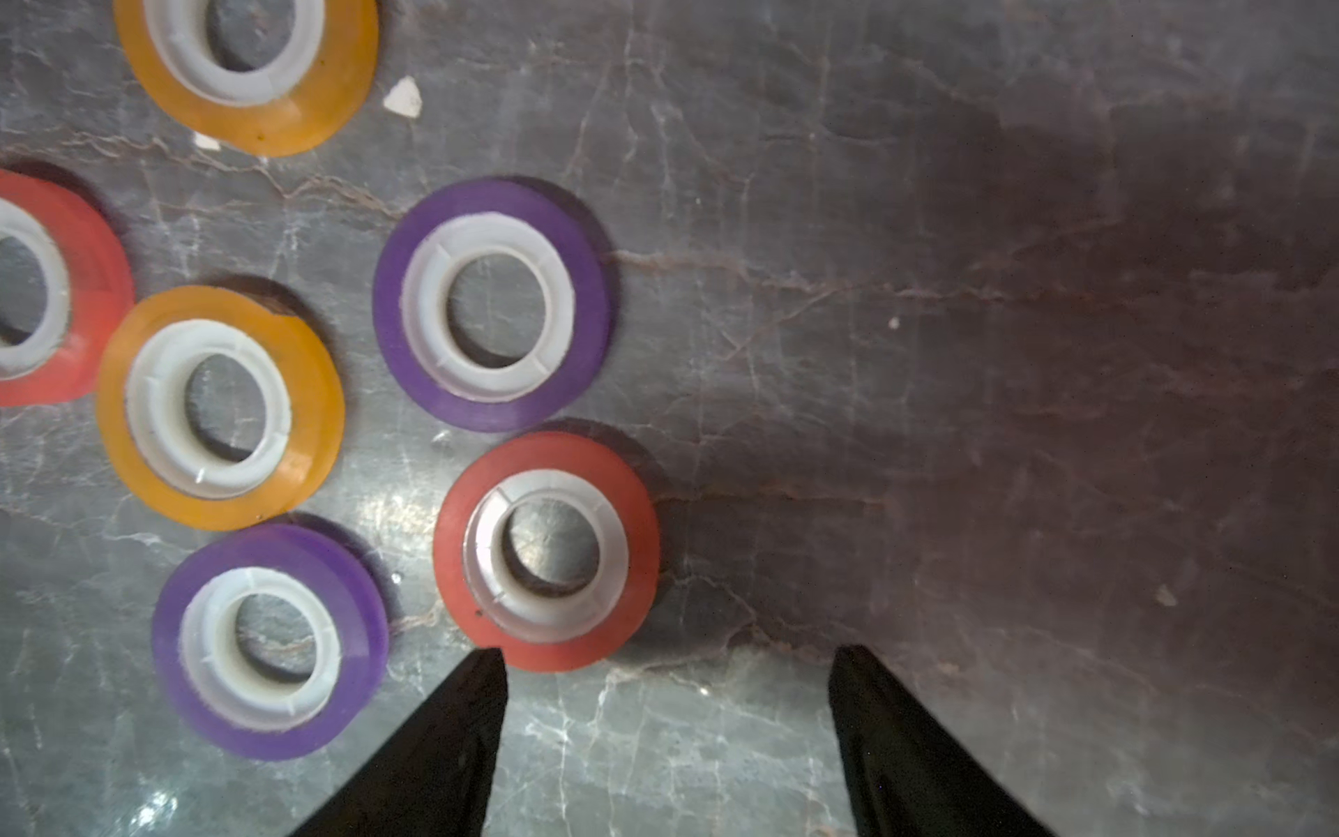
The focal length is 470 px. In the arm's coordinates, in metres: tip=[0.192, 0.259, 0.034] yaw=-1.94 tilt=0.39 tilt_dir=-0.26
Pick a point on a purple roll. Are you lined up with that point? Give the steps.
Purple roll: pixel (267, 719)
Where the gripper would land: (667, 613)
Gap right in the picture ≈ -0.101 m
Gap up in the picture ≈ -0.024 m
Picture right, in the arm's axes = (cos(yaw), sin(yaw)) = (cos(-1.94), sin(-1.94)) = (-0.361, -0.933)
Picture up, in the arm's axes = (-sin(yaw), cos(yaw)) = (0.933, -0.361)
Move = gap right * picture right + gap up * picture up = -0.101 * (-0.361, -0.933) + (-0.024) * (0.933, -0.361) = (0.014, 0.103) m
Target = tip + move = (0.192, 0.259) + (0.014, 0.103) = (0.206, 0.362) m
Distance to move = sqrt(0.014^2 + 0.103^2) = 0.104 m
Lined up (within 0.02 m)? 0.104 >= 0.02, so no
